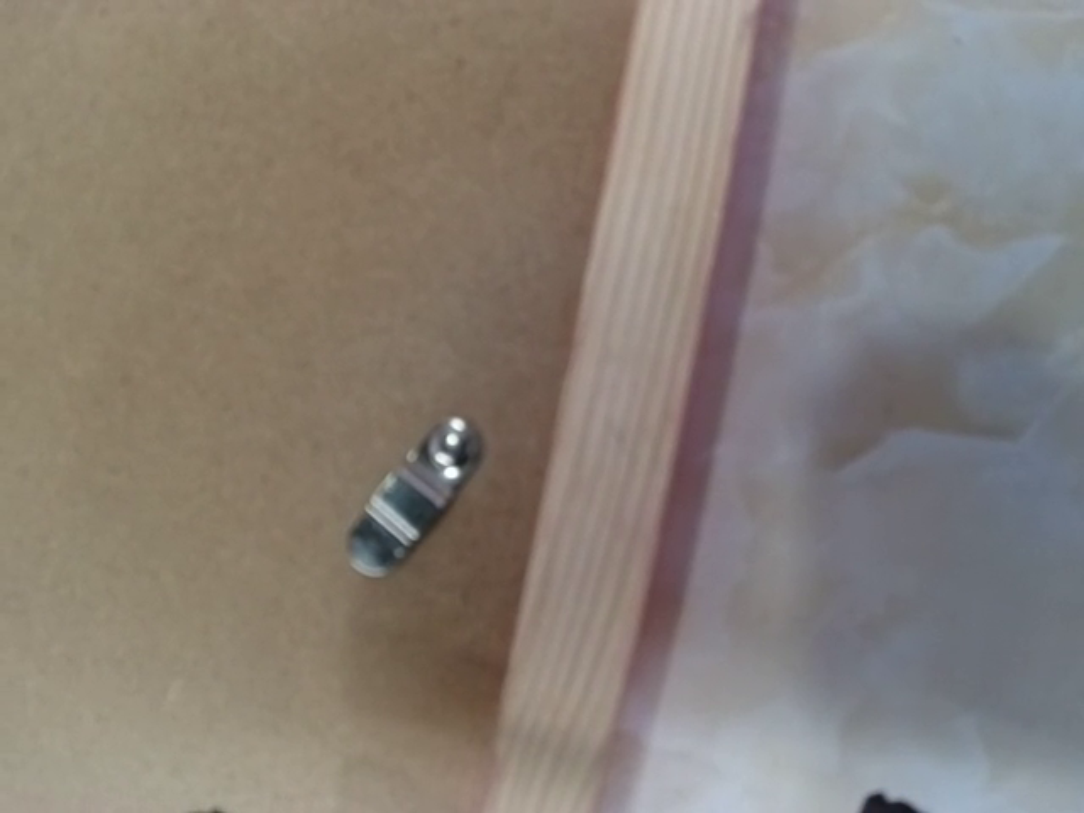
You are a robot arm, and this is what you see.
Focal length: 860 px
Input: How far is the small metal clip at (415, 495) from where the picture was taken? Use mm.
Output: 118 millimetres or so.
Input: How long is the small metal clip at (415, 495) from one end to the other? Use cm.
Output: Somewhere around 2.7 centimetres.
